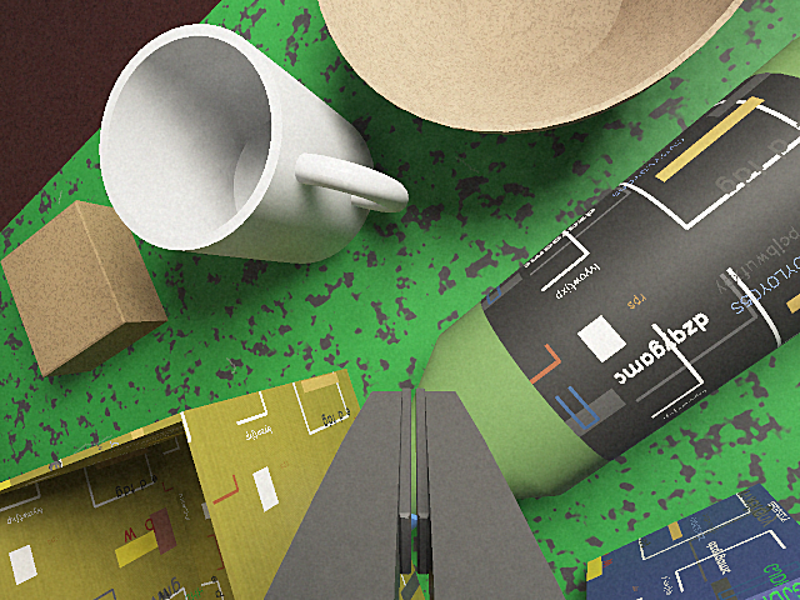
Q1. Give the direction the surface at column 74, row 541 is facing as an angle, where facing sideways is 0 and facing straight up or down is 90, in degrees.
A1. 0

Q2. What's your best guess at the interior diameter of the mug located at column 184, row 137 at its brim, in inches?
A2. 2.6

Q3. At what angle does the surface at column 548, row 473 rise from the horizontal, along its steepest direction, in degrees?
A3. 41

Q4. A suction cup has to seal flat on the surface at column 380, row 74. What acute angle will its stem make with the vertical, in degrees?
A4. 71

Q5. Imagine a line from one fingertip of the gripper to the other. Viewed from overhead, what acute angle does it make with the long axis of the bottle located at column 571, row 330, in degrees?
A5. 39

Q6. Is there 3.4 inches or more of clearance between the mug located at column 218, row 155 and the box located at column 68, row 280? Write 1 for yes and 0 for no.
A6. 0

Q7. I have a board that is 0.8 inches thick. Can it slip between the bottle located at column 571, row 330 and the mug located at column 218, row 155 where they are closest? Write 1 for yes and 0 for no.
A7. 1

